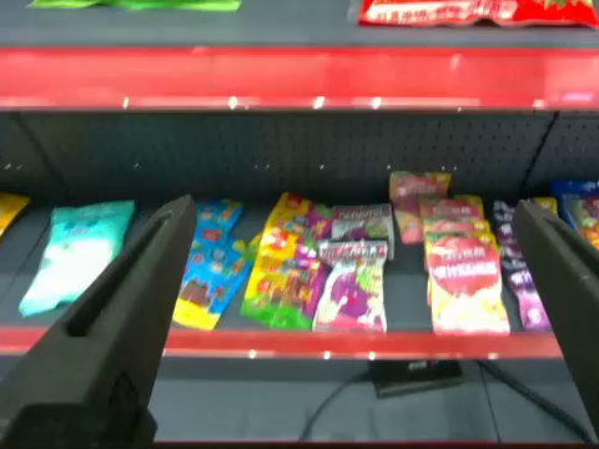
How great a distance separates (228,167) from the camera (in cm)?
74.2

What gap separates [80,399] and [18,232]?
790mm

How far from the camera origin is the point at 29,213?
75.1cm

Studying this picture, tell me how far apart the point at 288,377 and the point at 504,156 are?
636 mm

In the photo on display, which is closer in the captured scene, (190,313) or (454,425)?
(190,313)

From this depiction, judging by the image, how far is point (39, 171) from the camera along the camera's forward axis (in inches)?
29.91

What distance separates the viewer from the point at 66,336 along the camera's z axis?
80mm

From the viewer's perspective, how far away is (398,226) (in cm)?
71.0

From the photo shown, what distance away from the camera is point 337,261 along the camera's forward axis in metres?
0.631

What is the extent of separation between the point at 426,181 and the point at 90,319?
71.4 cm

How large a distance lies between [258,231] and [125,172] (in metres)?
0.264

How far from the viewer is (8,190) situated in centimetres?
79.1

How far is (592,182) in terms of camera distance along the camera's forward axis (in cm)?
71.2

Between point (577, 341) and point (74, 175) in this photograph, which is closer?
point (577, 341)

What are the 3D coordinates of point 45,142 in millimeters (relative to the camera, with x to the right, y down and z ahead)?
(-425, -137, 722)

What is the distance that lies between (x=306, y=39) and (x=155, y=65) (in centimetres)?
10.9

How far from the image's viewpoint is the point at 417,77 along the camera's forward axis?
0.287 meters

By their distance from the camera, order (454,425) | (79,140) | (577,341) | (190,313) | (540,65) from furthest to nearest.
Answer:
(454,425) → (79,140) → (190,313) → (540,65) → (577,341)

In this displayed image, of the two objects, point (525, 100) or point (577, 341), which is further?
point (525, 100)

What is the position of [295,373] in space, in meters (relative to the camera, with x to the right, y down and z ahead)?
(-0.008, 0.337, 0.921)

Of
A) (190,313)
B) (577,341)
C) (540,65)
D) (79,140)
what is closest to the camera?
(577,341)

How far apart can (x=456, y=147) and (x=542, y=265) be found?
2.078ft

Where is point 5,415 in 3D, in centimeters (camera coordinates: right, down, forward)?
(-4.5, 2.9, 6.5)
